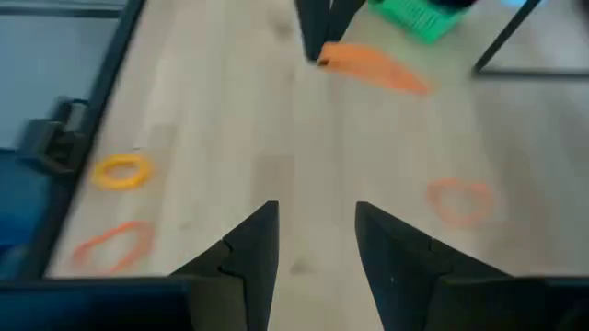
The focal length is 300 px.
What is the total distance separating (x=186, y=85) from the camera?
1.295 ft

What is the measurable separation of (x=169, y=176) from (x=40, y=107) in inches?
59.10

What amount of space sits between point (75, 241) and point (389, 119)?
14.83 inches

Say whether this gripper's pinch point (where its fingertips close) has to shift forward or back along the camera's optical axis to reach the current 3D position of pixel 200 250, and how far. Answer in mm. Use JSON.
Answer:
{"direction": "forward", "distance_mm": 191}

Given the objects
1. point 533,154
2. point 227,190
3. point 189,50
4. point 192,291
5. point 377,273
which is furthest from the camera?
point 189,50

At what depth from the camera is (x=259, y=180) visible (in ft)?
1.098

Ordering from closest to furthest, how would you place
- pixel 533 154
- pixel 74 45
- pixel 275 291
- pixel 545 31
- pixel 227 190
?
pixel 275 291, pixel 227 190, pixel 533 154, pixel 545 31, pixel 74 45

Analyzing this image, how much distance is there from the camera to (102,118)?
1.213ft

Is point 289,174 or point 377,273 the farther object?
point 289,174

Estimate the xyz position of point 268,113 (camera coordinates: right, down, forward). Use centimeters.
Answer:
(-3.1, -6.4, 37.6)

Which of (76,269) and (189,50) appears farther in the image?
(189,50)

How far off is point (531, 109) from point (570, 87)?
0.253 ft

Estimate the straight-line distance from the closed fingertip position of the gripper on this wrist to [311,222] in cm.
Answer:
21.0

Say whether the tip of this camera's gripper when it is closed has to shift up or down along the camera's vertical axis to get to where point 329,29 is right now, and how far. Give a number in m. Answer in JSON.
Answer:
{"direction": "up", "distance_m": 0.081}

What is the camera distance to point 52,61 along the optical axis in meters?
1.516

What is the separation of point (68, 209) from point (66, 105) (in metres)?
0.116

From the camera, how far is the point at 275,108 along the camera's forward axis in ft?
1.247

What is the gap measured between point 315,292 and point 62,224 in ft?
0.884

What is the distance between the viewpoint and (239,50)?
42.5 cm

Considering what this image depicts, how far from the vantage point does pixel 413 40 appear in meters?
0.441

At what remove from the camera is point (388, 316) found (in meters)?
0.081

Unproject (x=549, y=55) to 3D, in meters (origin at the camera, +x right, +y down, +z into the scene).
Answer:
(0.376, -0.160, 0.434)

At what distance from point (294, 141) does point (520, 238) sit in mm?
265

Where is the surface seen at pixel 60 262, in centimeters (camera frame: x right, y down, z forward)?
(-23.0, 9.7, 29.2)

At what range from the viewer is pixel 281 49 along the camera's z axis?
1.403ft

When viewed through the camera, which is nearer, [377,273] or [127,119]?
[377,273]

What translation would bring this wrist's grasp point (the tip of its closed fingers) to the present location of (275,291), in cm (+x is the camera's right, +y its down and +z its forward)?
(-2.7, 10.2, 17.5)
